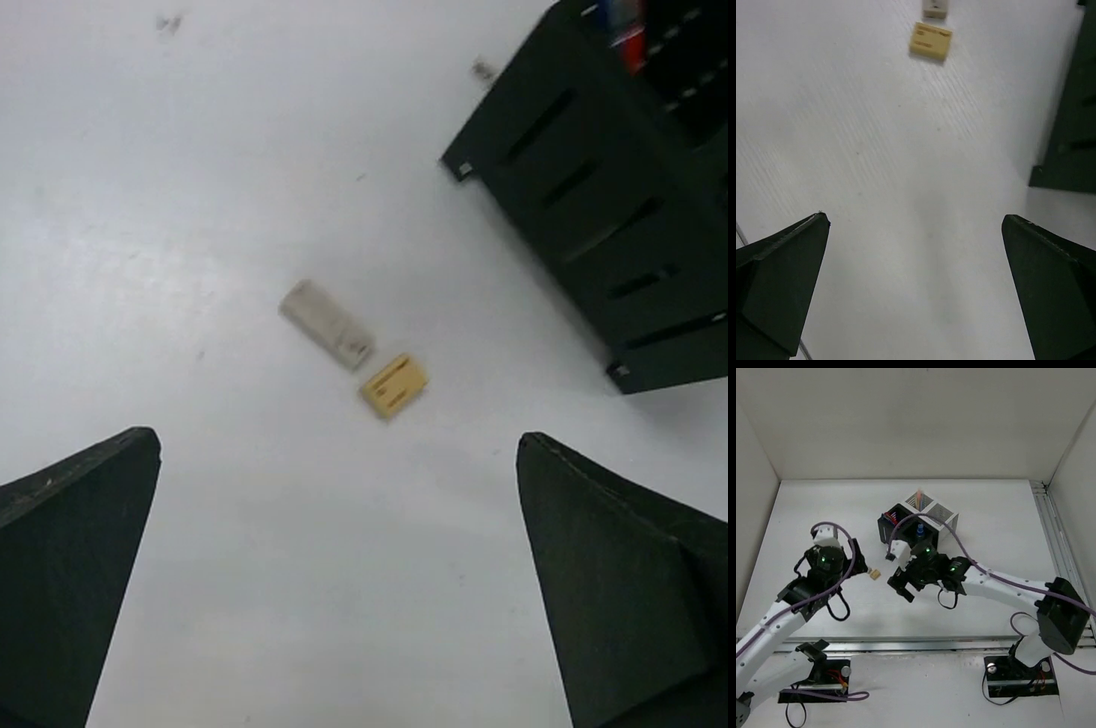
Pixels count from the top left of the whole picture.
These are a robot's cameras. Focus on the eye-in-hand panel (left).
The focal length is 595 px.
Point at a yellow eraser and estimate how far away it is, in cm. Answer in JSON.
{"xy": [393, 384], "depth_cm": 33.2}
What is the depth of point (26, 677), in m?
0.092
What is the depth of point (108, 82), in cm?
33.7
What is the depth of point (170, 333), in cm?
32.0
